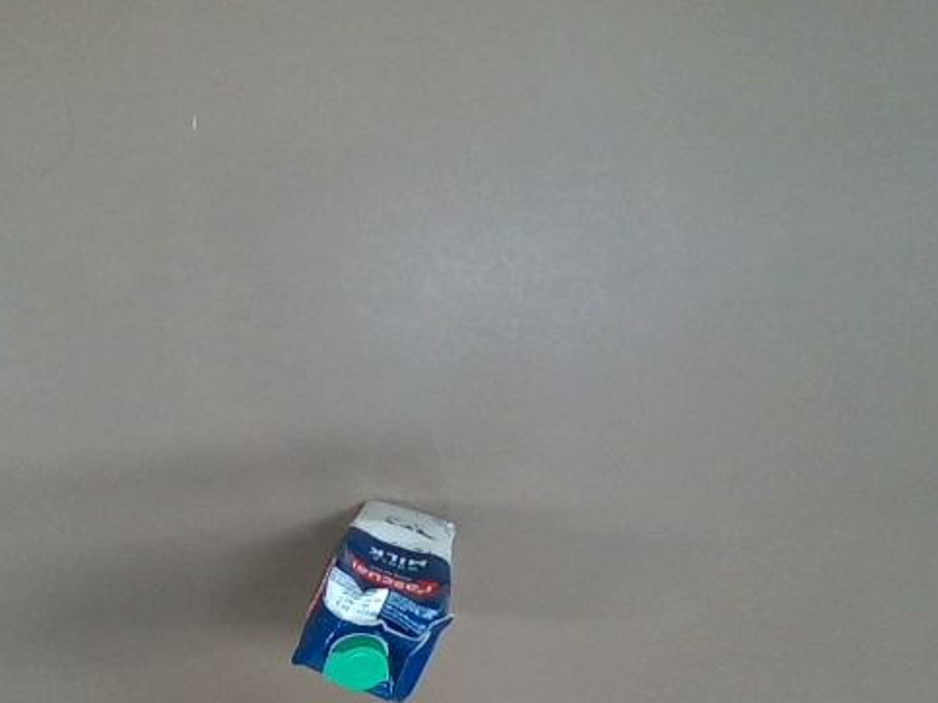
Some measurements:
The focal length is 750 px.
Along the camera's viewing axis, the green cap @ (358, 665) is 40.1 cm out.
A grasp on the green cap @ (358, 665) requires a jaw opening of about 3.3 cm.
